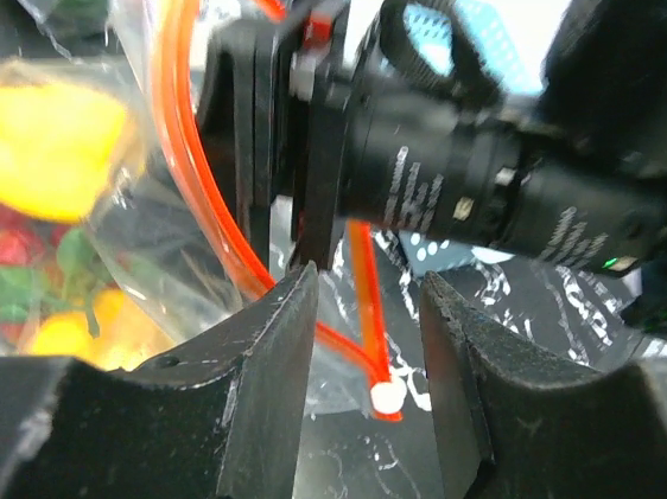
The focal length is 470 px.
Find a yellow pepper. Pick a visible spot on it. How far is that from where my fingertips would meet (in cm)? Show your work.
Where the fingertips would meet: pixel (365, 281), depth ≈ 14.9 cm
Yellow pepper: pixel (62, 129), depth ≈ 23.3 cm
Ahead = object depth - fingertip depth = 23.3 - 14.9 = 8.4 cm
Right of the fingertips ≈ -15.5 cm
Down from the fingertips ≈ -6.6 cm
Total distance = √(ahead² + right² + down²) = √(8.4² + (-15.5)² + (-6.6)²) = 18.8 cm
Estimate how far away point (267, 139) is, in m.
0.123
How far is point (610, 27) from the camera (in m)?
0.106
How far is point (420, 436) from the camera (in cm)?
35.8
